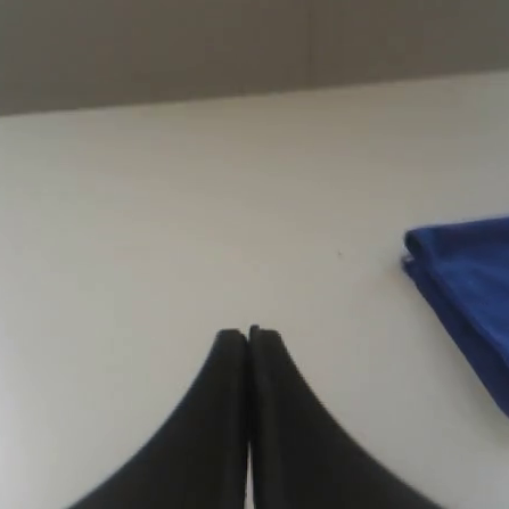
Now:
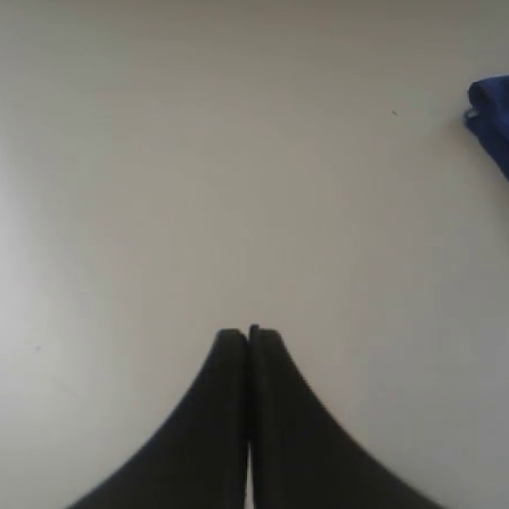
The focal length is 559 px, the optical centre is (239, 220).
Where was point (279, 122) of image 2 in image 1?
[231, 259]
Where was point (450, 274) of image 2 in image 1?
[392, 425]
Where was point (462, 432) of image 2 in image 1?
out of view
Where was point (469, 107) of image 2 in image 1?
[406, 253]
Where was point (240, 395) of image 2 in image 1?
on the gripper
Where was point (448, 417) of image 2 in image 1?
out of view
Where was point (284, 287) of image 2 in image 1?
hidden
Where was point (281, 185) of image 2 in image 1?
[231, 324]
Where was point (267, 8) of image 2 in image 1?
[222, 146]
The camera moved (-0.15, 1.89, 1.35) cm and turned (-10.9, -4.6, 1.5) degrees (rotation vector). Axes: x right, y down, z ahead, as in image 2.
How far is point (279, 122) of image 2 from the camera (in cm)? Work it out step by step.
In image 1: (231, 259)
Lens distortion: small
Corrected for the turn = (231, 259) rotated by (10.9, 4.6, -1.5) degrees = (276, 152)
Parallax in y = 152 − 122 = 30 px
Pixels from centre = 152 − 220 = -68 px
Depth = (focal length × move down − pixels from centre × move ahead) / parallax = (559 × 1.89 − (-68) × 1.35) / 30 = (1056.51 − (-91.8)) / 30 = 1148.31 / 30 = 38.3 cm
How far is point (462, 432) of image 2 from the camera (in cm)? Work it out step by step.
In image 1: out of view, so can't triangulate
Depth by eye ≈ 21.5 cm
